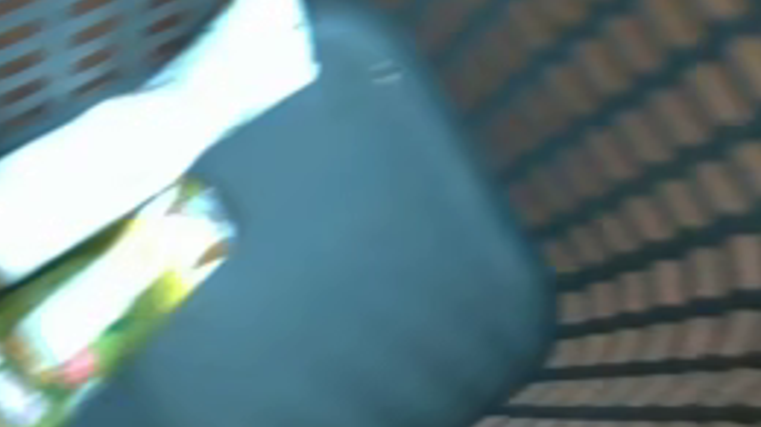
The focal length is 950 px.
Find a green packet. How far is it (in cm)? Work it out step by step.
Position in the image: (45, 346)
Edges: (45, 270), (130, 355)
Size in pixels = sqrt((130 - 45)^2 + (355 - 270)^2) = 120 px
True size ≈ 5.1 cm
Distance = focal length * true size / size in pixels = 950 * 5.1 / 120 = 40.4 cm
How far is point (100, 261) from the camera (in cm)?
39.9
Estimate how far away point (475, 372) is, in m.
0.488
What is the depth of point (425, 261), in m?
0.494
